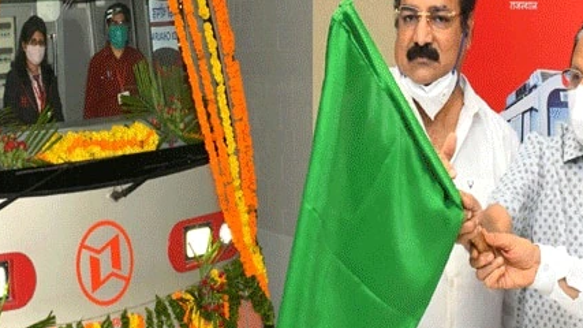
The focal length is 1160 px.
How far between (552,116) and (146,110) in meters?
2.11

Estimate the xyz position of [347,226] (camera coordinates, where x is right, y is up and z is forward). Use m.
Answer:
(0.12, -0.14, 2.57)

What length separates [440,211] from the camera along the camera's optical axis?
7.98 ft

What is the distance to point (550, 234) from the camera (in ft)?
8.36

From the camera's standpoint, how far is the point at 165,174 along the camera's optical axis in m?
5.04

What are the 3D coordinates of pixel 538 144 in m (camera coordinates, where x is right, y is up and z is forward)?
(0.56, 0.04, 2.59)

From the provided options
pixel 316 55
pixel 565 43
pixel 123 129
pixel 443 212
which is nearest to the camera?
pixel 443 212

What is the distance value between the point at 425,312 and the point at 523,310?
227 mm

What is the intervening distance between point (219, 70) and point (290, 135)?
6.52 feet

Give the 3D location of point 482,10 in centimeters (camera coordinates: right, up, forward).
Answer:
(62, 49, 370)

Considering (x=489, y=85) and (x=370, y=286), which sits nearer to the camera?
(x=370, y=286)

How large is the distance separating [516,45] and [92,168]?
200cm

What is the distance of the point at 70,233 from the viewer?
4.78 metres

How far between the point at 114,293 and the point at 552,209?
8.91ft

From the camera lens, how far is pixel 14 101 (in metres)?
4.78

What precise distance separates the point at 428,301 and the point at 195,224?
9.00 feet

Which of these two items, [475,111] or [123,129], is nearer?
[475,111]

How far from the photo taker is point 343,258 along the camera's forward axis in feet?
8.45

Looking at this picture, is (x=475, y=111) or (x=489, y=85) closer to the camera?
(x=475, y=111)

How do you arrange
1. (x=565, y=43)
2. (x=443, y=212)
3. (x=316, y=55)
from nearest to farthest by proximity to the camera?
(x=443, y=212) → (x=565, y=43) → (x=316, y=55)

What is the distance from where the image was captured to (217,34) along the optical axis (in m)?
5.24

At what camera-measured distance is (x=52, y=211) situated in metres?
4.75

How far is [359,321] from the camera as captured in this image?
2565mm
